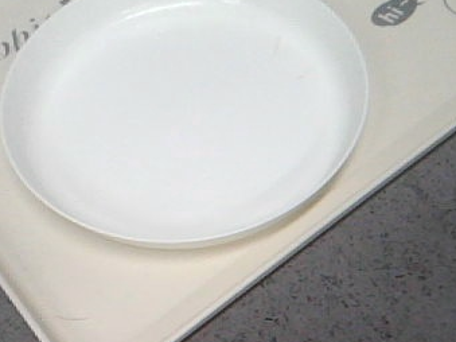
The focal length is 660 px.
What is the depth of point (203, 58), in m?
0.362
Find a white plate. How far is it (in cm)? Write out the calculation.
Pixel: (182, 108)
Opposite edges: (0, 110), (366, 110)
Size in the image = 366 - 0 = 366 px
Actual size ≈ 18.1 cm
Depth = focal length * actual size / size in the image = 660 * 18.1 / 366 = 32.6 cm
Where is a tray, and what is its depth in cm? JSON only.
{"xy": [108, 303], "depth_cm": 29.5}
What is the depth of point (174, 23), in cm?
37.7
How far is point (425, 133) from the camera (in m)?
0.330
